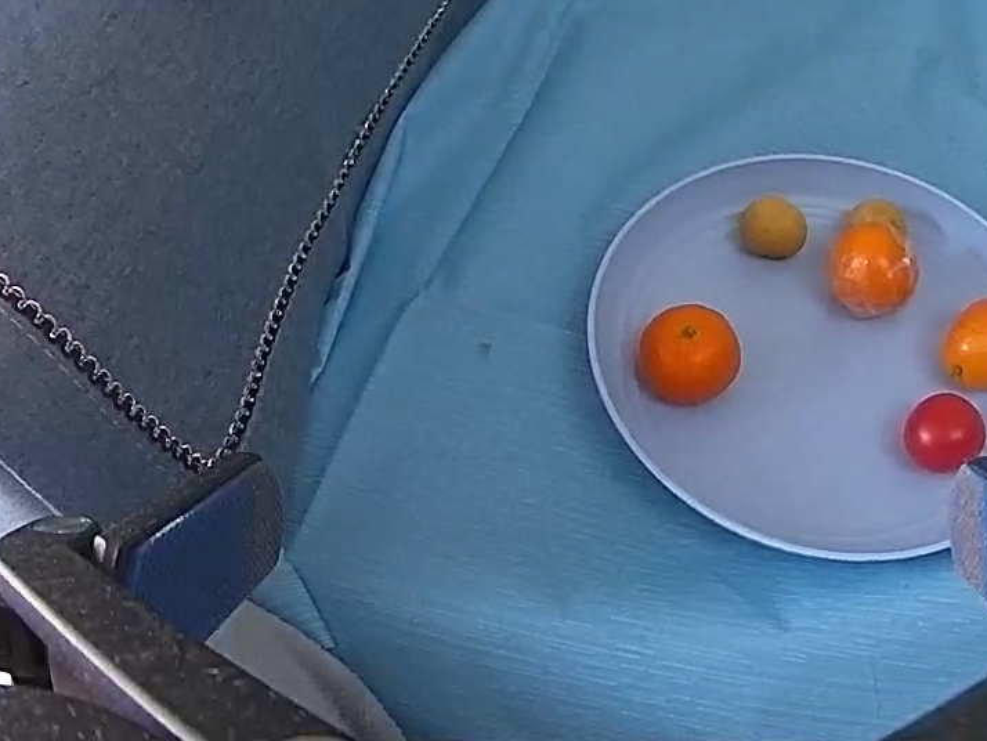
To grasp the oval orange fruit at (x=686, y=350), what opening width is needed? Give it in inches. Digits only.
1.5
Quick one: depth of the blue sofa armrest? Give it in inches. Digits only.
10.6
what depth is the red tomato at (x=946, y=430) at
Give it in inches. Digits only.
14.1
